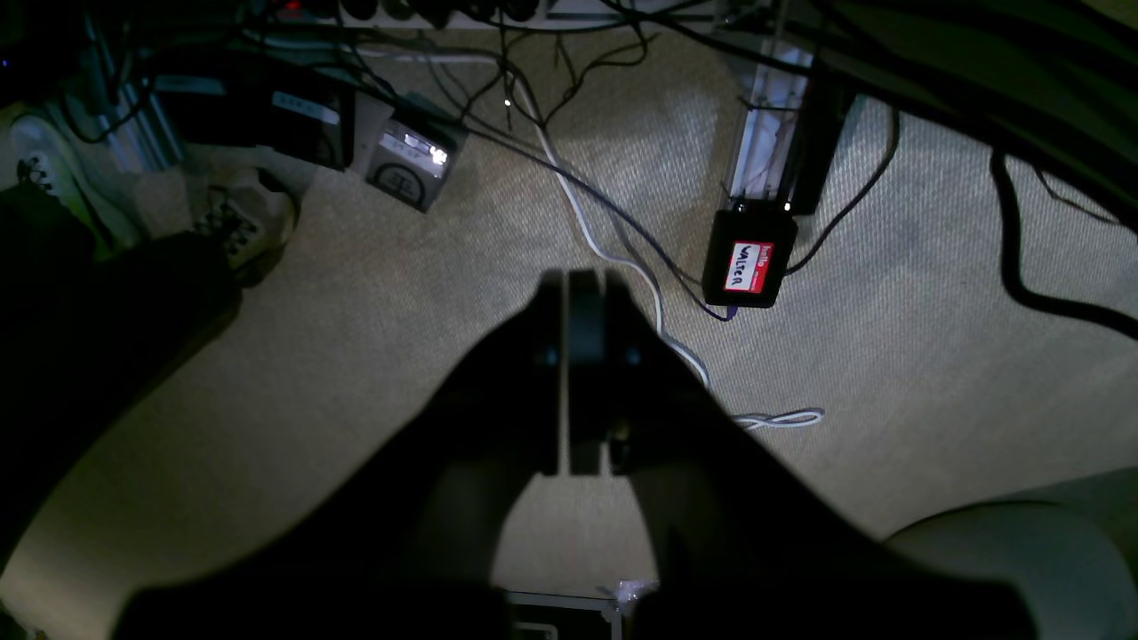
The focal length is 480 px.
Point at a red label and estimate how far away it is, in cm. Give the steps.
Location: (747, 268)
Edges: (741, 291), (755, 241)
Span in the image = √((755 − 741)² + (291 − 241)²) = 52 px
Actual span ≈ 7.2 cm
Depth = focal length × actual span ÷ span in the image = 480 × 7.2 ÷ 52 = 66.5 cm
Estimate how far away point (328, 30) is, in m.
0.558
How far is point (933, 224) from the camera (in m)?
0.667
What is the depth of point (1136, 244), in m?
0.643
